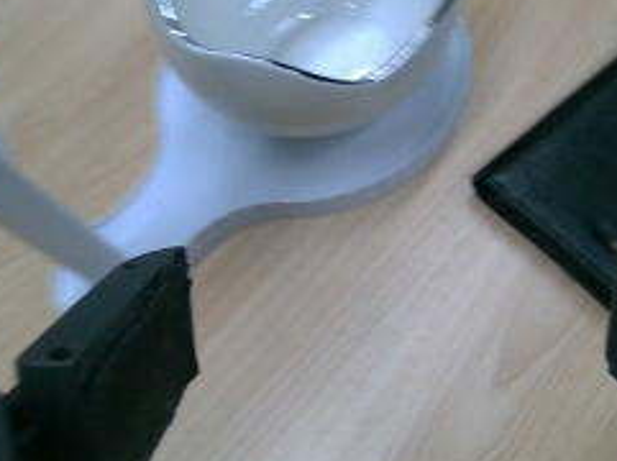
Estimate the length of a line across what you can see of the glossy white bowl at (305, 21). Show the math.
Real size ≈ 11.0 cm
Opposite edges: (165, 38), (446, 38)
Size in the image = 446 - 165 = 281 px
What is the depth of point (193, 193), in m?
0.270
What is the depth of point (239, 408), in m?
0.235
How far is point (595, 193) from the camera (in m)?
0.239
